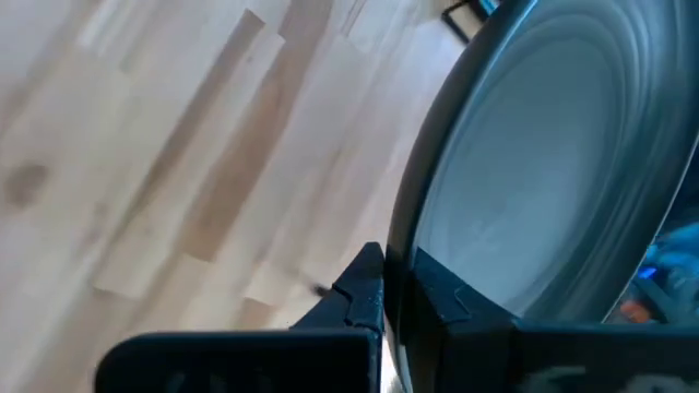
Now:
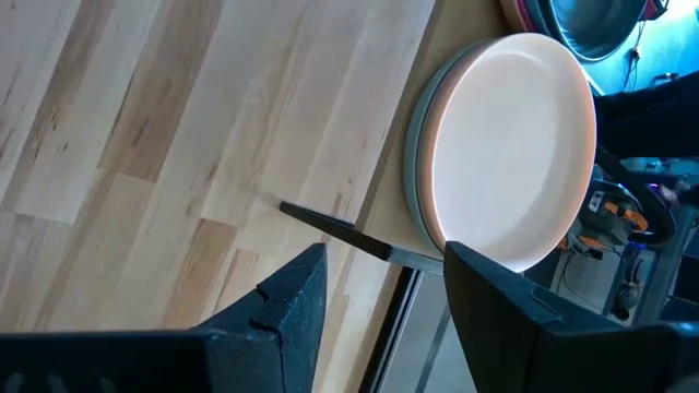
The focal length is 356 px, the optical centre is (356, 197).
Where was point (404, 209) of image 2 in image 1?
hidden
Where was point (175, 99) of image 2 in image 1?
[241, 192]
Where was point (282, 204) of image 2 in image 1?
[317, 288]
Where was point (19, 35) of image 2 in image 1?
[133, 138]
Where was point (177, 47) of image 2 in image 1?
[250, 149]
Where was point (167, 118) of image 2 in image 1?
[232, 208]
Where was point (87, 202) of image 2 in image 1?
[154, 279]
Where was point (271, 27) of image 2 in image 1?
[327, 134]
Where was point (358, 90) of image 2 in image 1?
[392, 187]
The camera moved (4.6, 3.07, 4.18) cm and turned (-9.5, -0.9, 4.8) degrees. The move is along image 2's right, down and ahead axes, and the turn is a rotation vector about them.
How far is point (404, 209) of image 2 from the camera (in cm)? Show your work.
Same point in image 1: hidden, so can't triangulate
Depth by eye ≈ 27.0 cm
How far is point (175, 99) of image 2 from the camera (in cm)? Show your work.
Same point in image 1: (241, 192)
Lens distortion: small
Corrected for the turn = (241, 192) rotated by (9.5, 0.9, -4.8) degrees = (243, 142)
Shift in x = 243 - 175 = 68 px
Pixels from centre = 243 - 356 = -113 px
Depth = (focal length · move right - pixels from centre · move ahead) / shift = (356 · 4.6 - (-113) · 4.18) / 68 = (1637.6 - (-472.34)) / 68 = 2109.94 / 68 = 31.0 cm
